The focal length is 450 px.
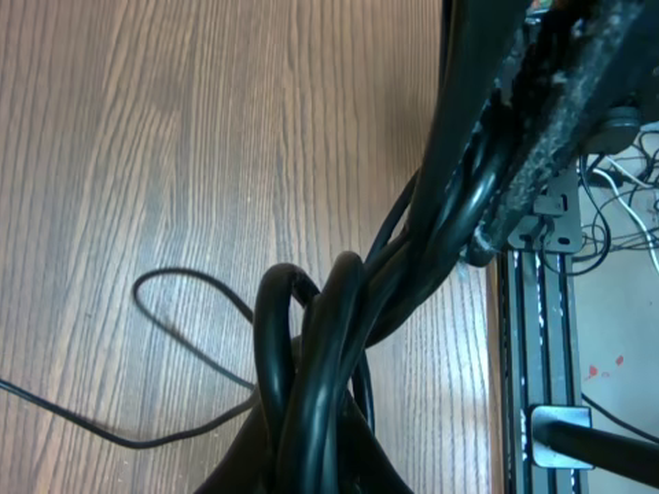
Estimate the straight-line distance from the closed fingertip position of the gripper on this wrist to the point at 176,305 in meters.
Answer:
0.298

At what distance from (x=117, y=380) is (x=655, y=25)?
1.250ft

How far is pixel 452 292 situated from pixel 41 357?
0.344 meters

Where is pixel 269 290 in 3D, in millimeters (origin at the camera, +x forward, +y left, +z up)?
(82, 11, -8)

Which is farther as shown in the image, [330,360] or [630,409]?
[630,409]

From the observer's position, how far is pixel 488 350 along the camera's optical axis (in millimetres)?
392

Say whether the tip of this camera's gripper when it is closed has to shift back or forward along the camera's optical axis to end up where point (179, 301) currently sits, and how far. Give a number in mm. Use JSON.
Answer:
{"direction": "forward", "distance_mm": 272}

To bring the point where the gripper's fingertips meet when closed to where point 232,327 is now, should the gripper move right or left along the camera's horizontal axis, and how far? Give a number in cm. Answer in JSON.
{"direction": "left", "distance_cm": 7.7}

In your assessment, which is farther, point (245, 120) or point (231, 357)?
point (245, 120)

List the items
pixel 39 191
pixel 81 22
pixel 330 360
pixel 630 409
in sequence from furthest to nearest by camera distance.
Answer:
pixel 630 409 → pixel 81 22 → pixel 39 191 → pixel 330 360

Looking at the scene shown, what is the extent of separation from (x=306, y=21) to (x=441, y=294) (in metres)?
0.296

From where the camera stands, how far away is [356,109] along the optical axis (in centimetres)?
42.7

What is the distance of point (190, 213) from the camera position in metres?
0.385

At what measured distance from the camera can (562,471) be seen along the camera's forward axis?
35.7 centimetres

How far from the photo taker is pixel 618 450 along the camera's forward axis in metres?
0.293

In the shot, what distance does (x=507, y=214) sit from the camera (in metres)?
0.087

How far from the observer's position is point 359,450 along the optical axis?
0.219 feet

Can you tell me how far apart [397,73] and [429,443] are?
0.341 m

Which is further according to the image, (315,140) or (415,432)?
(315,140)

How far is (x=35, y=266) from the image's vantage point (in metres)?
0.359

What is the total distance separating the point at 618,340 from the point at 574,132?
1.533 m

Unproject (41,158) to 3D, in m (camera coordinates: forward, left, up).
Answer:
(0.379, 0.251, 0.077)

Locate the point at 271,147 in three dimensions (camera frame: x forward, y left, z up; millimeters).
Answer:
(408, 54, 91)

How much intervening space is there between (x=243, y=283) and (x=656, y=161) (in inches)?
64.28

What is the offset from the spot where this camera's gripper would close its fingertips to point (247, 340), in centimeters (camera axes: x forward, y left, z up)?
(27.2, 6.4, -4.4)

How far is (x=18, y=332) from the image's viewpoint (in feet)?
1.137

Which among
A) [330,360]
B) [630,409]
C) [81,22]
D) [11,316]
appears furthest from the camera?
[630,409]
